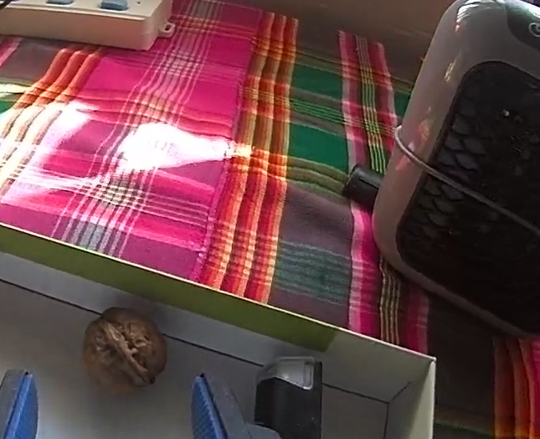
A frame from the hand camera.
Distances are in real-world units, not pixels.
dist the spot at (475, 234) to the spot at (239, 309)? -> Just about 103 mm.
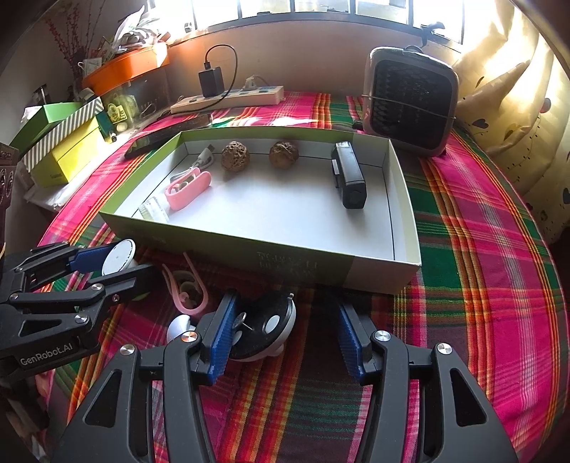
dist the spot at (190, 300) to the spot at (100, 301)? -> Just about 57 mm.
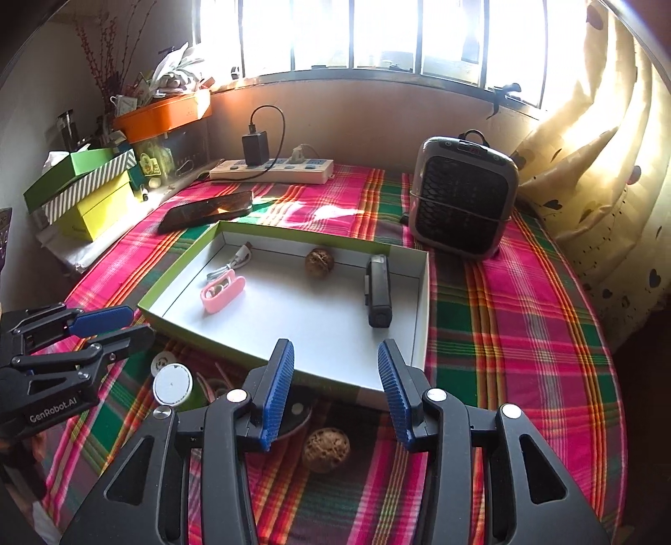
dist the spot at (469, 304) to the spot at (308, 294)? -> Just about 161 mm.
